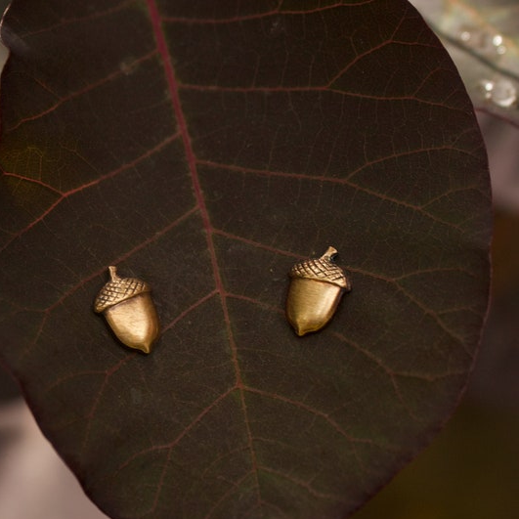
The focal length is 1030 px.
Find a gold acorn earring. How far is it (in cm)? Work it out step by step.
Position in the image: (315, 292)
Edge pixels: (297, 334), (333, 247)
Size in pixels = √((333 − 297)² + (334 − 247)²) = 94 px
Real size ≈ 1.1 cm
Distance from the camera = focal length × real size ÷ size in pixels = 1030 × 1.1 ÷ 94 = 12.1 cm
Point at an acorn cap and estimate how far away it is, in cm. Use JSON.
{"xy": [322, 270], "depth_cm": 12.2}
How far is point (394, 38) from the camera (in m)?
0.12
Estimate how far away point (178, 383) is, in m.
0.12
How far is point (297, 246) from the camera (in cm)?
12.4
